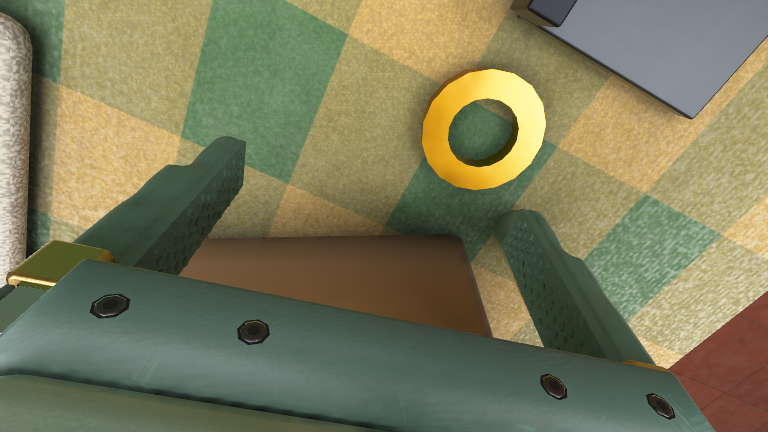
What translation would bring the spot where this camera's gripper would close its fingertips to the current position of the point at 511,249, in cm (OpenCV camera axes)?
(5.2, 2.2, 0.0)

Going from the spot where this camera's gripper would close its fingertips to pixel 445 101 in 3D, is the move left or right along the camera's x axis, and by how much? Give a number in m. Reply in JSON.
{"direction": "right", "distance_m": 0.039}

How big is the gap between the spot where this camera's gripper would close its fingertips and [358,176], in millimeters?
126

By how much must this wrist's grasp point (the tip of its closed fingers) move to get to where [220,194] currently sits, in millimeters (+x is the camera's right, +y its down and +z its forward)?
(-53, 1, -30)

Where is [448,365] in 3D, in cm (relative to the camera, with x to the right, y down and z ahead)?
(1.1, 2.5, 6.2)

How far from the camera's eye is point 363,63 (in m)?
0.238

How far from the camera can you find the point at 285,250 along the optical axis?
28.0 cm

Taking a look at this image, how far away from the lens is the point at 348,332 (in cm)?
6.2

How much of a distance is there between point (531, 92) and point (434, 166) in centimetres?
7.5

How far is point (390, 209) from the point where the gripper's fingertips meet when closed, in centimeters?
13.6

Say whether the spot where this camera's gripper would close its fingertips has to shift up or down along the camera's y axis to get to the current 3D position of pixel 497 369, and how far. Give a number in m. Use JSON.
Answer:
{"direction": "down", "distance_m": 0.034}

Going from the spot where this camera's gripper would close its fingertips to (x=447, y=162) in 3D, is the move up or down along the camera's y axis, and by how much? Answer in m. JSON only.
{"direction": "up", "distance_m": 0.028}

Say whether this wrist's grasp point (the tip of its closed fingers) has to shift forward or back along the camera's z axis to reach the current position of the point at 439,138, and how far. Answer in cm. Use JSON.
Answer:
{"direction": "forward", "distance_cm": 9.4}

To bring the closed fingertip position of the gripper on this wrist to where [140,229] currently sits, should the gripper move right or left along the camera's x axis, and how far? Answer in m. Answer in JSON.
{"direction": "left", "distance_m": 0.056}

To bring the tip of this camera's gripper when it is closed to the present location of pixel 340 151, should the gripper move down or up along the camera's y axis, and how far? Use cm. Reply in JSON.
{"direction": "up", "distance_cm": 3.8}

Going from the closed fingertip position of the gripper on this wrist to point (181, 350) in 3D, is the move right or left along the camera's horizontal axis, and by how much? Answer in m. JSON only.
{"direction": "left", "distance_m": 0.028}

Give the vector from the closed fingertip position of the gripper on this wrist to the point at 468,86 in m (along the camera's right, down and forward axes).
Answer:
(0.052, -0.072, 0.078)

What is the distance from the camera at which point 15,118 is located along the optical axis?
24.0cm

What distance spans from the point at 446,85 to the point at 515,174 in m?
0.078
